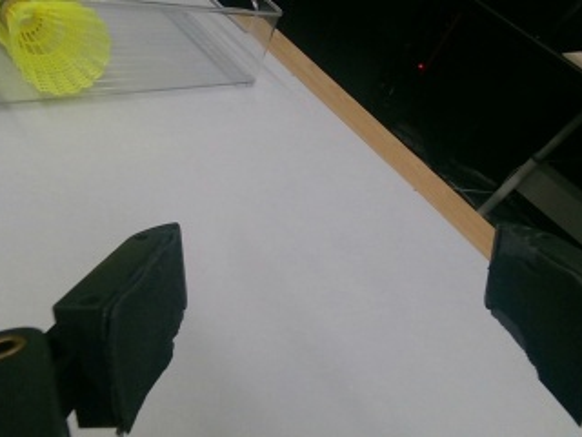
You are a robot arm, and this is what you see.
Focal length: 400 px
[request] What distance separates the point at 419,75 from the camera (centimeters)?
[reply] 182.2 centimeters.
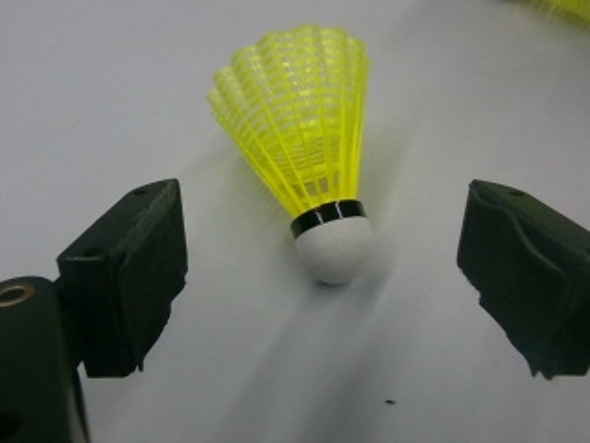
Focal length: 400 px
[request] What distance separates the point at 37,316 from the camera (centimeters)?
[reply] 6.5 centimeters.
